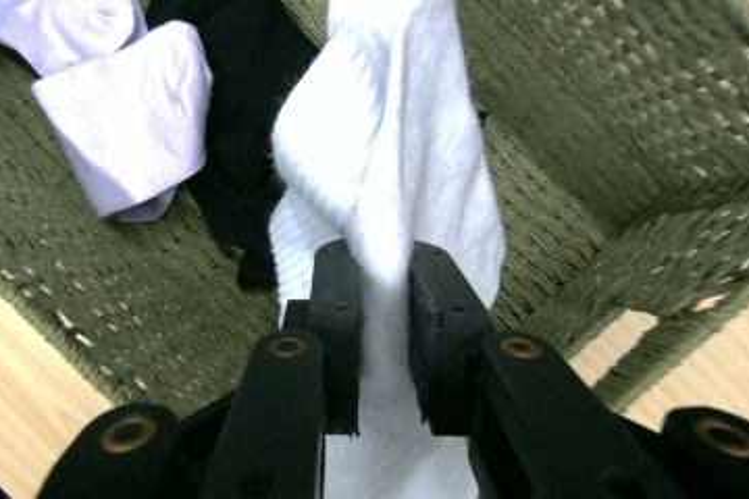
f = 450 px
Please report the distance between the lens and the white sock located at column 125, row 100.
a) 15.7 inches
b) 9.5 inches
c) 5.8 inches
b

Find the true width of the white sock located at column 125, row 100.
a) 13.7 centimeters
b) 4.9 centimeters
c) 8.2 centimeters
c

